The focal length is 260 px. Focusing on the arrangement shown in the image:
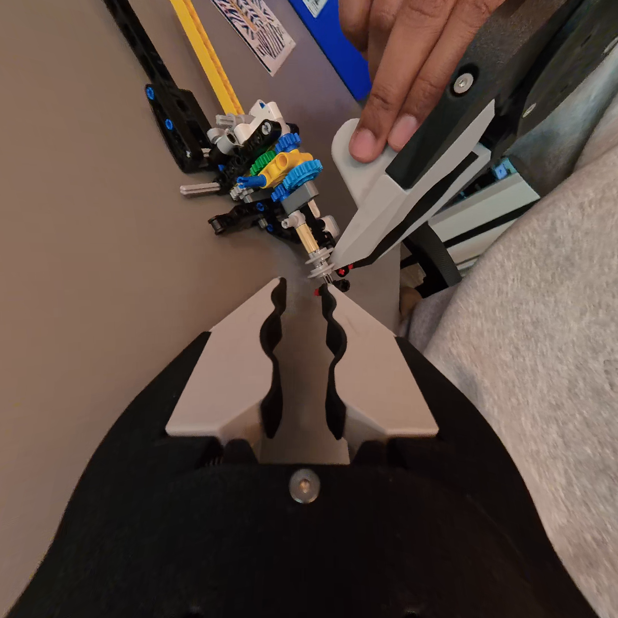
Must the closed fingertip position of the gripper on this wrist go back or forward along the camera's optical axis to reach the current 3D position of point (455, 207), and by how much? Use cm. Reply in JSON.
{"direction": "forward", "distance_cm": 249.5}

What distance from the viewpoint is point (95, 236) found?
10.8 centimetres

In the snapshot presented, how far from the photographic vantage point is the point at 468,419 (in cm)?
6.7

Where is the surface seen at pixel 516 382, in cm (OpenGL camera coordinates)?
(15.9, -5.7, -20.0)

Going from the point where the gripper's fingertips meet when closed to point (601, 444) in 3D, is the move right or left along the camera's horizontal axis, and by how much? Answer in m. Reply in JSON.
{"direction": "right", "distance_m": 0.183}

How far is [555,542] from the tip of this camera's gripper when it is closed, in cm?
21.4

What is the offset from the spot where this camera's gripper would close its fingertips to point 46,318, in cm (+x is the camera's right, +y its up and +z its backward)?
(-9.2, -1.8, 6.2)

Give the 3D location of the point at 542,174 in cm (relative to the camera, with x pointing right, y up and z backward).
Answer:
(25.7, 14.9, -28.6)

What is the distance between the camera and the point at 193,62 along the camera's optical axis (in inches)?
7.02

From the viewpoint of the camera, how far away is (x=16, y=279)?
0.290 ft

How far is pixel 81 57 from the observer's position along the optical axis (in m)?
0.125

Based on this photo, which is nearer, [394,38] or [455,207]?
[394,38]

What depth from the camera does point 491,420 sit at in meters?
0.194

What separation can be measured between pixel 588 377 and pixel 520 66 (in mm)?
205

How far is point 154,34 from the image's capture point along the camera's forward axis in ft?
0.530

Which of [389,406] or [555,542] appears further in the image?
[555,542]

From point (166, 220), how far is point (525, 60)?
155 millimetres

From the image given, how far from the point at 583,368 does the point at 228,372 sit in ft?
0.809

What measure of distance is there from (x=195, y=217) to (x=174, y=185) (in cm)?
1.9

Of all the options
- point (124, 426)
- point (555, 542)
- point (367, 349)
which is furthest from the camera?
point (555, 542)

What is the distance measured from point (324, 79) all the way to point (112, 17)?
271mm

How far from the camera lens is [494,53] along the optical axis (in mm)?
81

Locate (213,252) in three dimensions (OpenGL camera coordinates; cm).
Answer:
(-5.3, 3.2, -14.6)

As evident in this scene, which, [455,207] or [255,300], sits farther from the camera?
[455,207]

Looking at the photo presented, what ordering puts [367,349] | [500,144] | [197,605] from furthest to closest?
1. [500,144]
2. [367,349]
3. [197,605]

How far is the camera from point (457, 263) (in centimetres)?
231.5

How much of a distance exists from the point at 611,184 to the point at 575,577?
26.2 cm
